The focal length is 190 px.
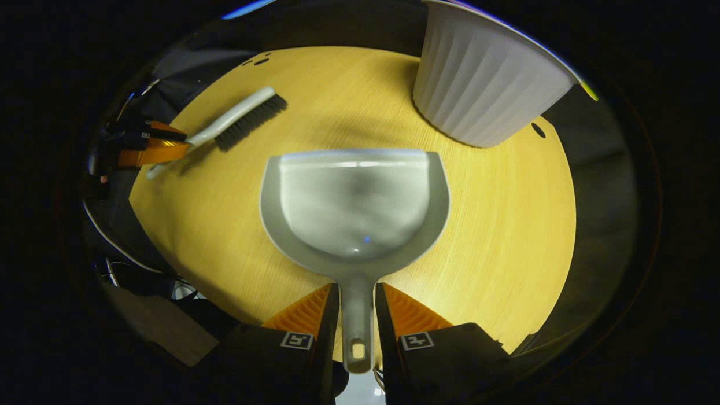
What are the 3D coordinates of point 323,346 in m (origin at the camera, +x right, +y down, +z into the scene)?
(-0.017, 0.078, 0.061)

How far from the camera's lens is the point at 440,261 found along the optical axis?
0.182 m

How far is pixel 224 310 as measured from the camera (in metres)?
0.157

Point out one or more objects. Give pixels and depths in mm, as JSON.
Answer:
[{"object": "dustpan", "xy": [357, 203], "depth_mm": 189}]

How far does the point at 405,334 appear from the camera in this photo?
7.1 cm

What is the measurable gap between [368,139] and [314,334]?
0.772ft

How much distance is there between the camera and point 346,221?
18.6 cm

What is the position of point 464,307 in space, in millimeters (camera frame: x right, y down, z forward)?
(129, 144, 164)

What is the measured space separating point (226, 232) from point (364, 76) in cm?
37.8

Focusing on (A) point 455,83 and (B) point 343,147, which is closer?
(A) point 455,83

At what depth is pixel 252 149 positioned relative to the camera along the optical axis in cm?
22.6

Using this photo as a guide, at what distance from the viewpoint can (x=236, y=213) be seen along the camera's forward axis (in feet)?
0.651

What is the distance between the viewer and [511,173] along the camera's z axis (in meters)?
0.215

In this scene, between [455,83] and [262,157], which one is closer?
[455,83]

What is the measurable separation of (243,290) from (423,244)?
0.218 metres

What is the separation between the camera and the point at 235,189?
0.208 metres

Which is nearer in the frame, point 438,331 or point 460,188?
point 438,331

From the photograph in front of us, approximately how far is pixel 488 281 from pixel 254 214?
0.310 m
